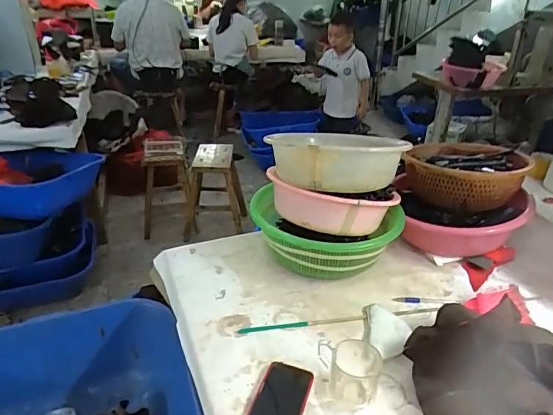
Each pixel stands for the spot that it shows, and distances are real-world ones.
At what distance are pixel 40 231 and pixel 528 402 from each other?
1.586 metres

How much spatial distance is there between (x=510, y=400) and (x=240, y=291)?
0.502m

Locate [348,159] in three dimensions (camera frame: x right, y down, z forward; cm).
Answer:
(12.9, -8.6, 76.6)

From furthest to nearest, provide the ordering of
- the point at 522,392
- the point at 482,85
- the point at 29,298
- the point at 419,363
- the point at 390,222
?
the point at 482,85 → the point at 29,298 → the point at 390,222 → the point at 419,363 → the point at 522,392

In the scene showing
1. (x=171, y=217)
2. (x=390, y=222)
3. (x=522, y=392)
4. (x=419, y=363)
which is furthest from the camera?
(x=171, y=217)

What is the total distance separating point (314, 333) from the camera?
2.581 ft

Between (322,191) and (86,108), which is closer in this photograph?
(322,191)

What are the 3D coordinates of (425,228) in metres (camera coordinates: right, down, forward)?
(0.321, 0.045, 0.925)

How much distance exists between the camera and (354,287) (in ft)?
2.968

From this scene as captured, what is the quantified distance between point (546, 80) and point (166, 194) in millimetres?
2228

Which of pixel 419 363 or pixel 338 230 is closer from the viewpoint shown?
pixel 419 363

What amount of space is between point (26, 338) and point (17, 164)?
1.525 metres

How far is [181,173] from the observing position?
2.522 m

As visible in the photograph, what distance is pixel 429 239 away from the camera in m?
0.947

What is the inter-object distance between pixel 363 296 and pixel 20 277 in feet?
5.026

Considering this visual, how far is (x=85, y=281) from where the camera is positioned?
6.122ft

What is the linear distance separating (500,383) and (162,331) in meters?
0.673

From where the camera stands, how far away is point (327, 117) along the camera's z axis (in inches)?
109.49

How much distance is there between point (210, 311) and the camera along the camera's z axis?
840mm

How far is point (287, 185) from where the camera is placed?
86.9 centimetres

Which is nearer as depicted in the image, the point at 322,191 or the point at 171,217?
the point at 322,191

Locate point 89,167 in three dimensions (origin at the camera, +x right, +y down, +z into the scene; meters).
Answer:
(-0.786, -0.168, 1.809)

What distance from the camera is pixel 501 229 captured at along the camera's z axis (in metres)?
0.908
